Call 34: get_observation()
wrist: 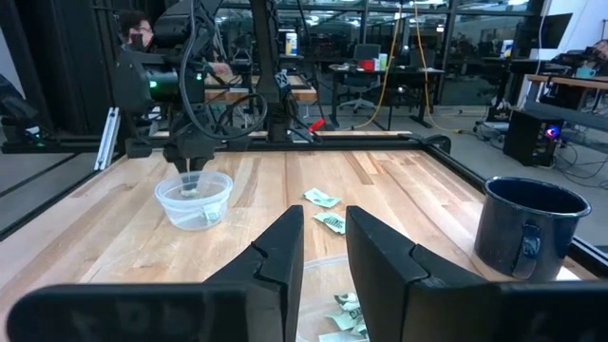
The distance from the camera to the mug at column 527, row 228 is 0.3 m.
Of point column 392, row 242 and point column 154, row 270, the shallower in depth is point column 392, row 242.
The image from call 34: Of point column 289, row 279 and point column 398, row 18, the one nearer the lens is point column 289, row 279.
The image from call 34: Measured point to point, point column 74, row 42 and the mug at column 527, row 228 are 4.1 m apart.
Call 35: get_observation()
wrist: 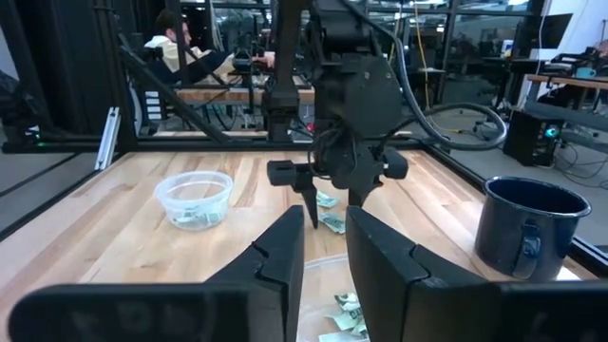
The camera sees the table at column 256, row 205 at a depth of 0.5 m.
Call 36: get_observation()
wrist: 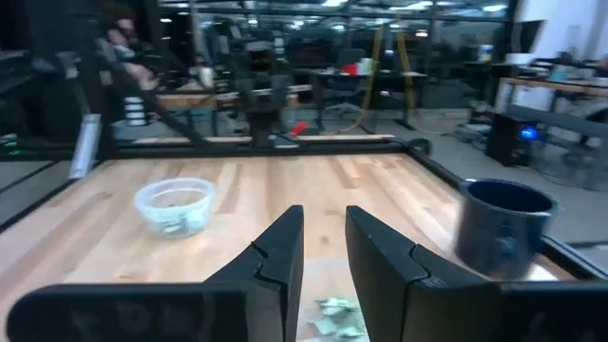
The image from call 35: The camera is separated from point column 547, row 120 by 2.8 m.
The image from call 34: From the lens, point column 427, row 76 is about 3.5 m away.
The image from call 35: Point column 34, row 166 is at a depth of 0.6 m.
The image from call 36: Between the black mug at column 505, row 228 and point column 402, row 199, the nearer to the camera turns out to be the black mug at column 505, row 228.
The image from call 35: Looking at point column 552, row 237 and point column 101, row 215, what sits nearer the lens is point column 552, row 237.
